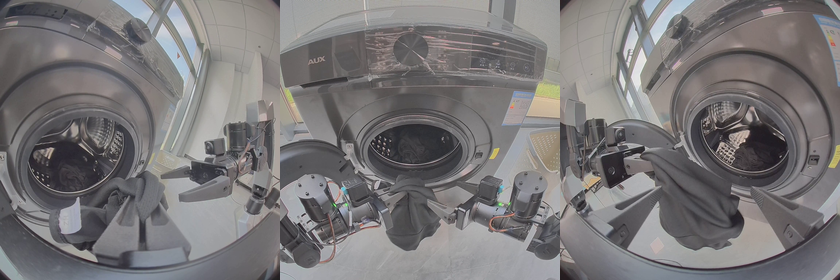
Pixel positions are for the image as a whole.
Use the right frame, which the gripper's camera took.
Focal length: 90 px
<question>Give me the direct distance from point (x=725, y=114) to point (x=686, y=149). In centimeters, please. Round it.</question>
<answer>Roughly 30 cm.</answer>
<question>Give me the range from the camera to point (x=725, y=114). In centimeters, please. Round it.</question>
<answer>I'd say 52 cm.</answer>
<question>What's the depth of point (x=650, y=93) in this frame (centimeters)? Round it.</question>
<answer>Maybe 33 cm.</answer>
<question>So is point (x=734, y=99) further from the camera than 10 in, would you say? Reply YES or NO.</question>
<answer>NO.</answer>
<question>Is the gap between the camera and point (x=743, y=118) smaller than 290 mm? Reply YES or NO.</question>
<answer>NO.</answer>
